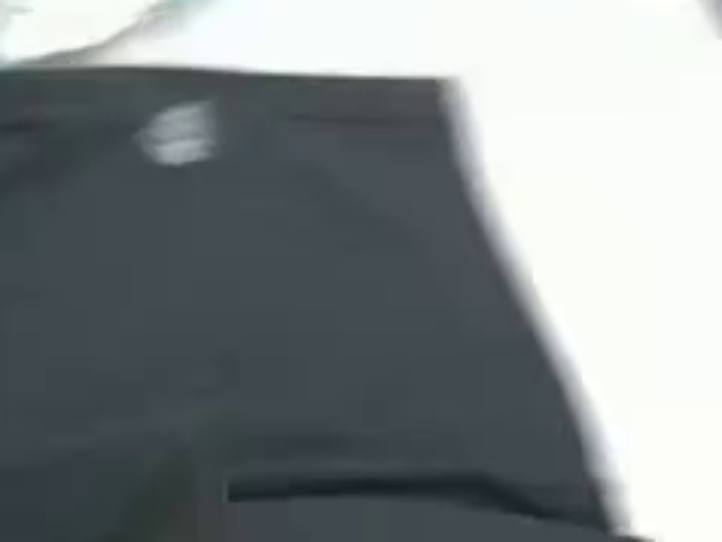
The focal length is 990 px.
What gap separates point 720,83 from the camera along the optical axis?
0.718 metres

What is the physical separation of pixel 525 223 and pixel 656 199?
0.103 m

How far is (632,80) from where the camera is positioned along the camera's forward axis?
27.15 inches

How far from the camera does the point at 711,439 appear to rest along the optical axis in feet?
1.725

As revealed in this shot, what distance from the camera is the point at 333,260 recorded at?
520 mm

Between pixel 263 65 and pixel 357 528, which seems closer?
pixel 357 528

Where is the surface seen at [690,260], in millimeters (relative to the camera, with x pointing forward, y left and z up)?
(602, -203, 7)

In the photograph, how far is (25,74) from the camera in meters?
0.534

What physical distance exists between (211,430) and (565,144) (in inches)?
12.39

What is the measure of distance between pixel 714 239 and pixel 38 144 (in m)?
0.406

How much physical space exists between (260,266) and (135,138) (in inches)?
3.98

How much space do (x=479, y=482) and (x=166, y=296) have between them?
0.172 metres

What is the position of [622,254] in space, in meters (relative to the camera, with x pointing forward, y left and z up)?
(0.589, -0.158, 0.010)

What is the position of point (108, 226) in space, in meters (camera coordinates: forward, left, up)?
(0.489, 0.124, 0.022)

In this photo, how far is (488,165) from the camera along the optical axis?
60.2cm

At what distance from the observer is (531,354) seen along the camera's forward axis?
520mm

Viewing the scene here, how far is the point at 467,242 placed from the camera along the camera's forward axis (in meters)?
0.557

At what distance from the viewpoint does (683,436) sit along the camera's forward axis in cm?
52.2

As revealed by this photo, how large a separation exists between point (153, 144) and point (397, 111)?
15.5 centimetres
